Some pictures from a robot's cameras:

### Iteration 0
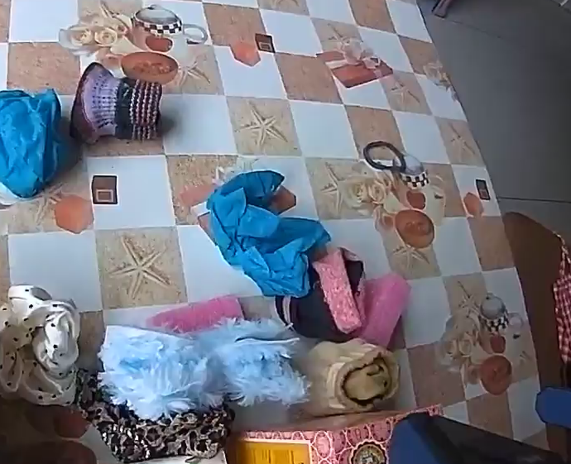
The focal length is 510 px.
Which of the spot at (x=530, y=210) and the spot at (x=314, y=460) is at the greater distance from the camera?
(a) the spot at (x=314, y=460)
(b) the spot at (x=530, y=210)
b
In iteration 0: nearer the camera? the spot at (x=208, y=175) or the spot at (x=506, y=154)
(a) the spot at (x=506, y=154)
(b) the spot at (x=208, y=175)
b
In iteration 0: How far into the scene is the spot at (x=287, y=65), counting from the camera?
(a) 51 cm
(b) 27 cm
a

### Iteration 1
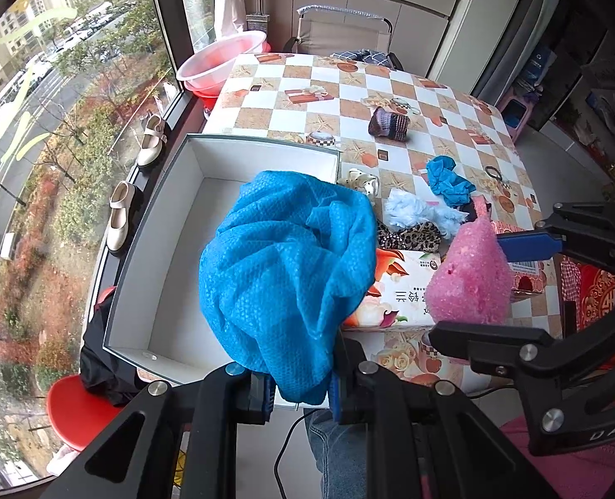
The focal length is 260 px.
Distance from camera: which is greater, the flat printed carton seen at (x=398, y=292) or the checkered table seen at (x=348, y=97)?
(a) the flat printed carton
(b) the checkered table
b
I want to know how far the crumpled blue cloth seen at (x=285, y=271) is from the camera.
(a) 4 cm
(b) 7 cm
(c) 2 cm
b
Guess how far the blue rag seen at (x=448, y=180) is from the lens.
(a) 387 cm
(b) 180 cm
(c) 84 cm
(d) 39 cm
d
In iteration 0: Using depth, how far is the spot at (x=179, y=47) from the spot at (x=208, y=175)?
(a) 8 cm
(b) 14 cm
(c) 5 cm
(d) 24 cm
b
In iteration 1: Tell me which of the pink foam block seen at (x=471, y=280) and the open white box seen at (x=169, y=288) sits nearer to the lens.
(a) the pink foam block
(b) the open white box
a

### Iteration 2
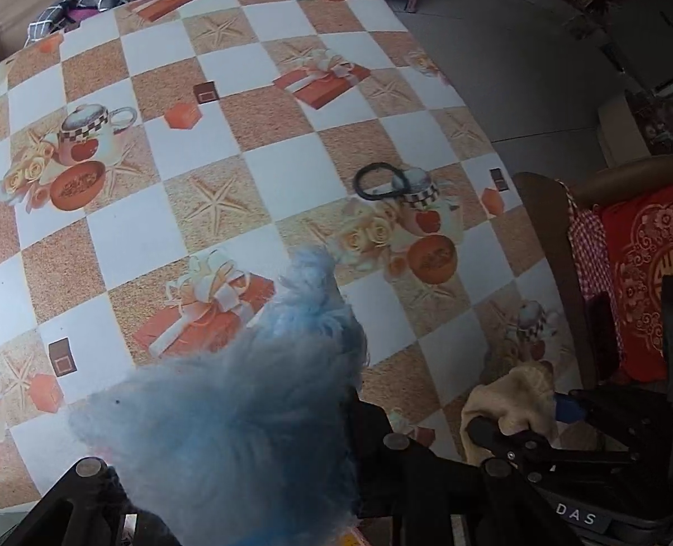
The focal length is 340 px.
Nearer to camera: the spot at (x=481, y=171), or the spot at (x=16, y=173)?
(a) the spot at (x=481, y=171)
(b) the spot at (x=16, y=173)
b
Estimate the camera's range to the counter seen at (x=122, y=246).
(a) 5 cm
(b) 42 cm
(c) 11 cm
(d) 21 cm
d
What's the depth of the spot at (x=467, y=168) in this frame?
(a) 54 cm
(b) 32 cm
b

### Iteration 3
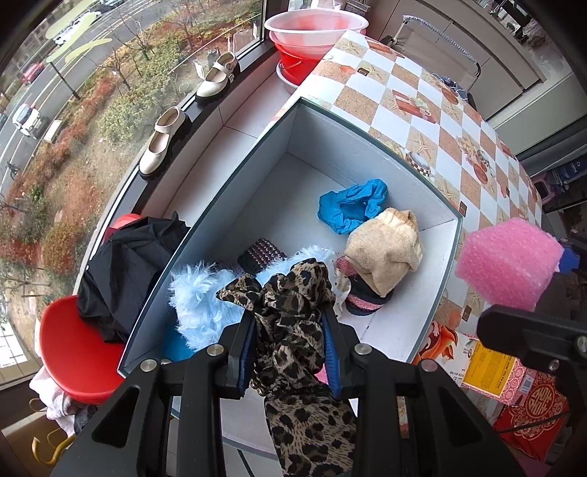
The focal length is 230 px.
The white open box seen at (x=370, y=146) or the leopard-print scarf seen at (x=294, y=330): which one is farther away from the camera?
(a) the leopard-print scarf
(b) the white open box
b
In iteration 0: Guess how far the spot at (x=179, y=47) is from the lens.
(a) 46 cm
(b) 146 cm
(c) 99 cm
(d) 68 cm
a
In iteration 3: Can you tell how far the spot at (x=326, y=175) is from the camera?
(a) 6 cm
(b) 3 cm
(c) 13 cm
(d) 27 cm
d
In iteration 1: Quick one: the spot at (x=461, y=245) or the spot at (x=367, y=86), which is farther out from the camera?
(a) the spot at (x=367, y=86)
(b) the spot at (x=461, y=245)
a
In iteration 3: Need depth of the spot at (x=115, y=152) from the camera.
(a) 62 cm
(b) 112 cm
b
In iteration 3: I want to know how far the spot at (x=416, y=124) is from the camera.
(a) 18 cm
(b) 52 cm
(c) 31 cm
c
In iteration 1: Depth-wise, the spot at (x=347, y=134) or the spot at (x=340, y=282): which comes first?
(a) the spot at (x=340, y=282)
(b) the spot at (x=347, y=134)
a
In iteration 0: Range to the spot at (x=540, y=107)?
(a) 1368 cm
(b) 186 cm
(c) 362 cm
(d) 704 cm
b
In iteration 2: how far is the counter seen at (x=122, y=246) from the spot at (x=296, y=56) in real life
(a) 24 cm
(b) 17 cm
a
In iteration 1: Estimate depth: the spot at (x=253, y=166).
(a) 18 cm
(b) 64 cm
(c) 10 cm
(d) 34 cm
d
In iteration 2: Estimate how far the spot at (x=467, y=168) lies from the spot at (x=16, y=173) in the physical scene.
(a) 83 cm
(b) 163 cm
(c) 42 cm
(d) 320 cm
c
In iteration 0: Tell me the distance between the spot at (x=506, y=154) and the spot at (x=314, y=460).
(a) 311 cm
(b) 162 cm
b
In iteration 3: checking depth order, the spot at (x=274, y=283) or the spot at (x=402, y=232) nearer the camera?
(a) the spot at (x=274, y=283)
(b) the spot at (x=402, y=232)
a
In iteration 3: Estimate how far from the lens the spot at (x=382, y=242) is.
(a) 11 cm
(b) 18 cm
b
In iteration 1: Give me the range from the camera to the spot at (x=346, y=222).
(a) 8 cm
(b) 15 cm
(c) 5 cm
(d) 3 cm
a
